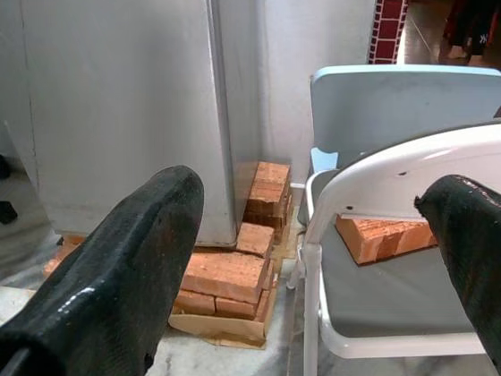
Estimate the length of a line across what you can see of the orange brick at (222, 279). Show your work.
Actual span ≈ 9.6 cm
Edges: (219, 297), (228, 253)
Span in the image = √((228 - 219)² + (297 - 253)²) = 45 px
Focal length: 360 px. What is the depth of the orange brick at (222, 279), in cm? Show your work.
Distance = focal length · actual span / span in the image = 360 · 9.6 / 45 = 76.8 cm
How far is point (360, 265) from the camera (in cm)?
54.7
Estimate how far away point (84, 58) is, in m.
0.615
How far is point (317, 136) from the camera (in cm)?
72.7
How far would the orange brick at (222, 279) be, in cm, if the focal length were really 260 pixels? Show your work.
Distance = focal length · actual span / span in the image = 260 · 9.6 / 45 = 55.5 cm
